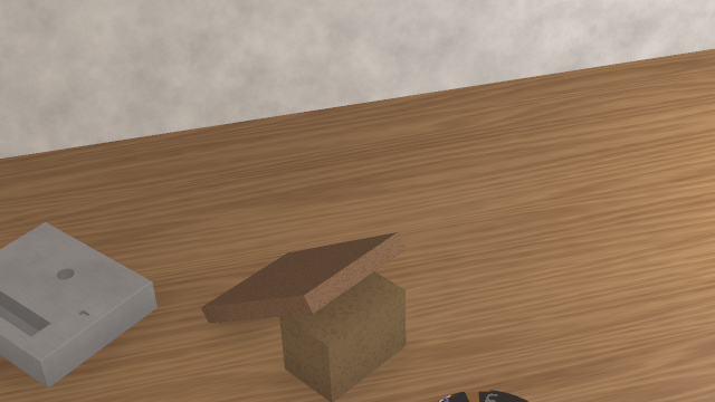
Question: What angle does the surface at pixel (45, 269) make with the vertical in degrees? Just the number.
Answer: 90

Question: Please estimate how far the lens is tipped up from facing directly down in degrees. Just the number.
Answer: 54

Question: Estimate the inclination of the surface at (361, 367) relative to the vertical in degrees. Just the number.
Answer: 0

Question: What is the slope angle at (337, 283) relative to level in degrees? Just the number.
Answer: 55

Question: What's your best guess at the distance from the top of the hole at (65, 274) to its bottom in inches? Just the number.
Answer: 0.4

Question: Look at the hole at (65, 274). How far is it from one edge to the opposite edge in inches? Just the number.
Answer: 0.7

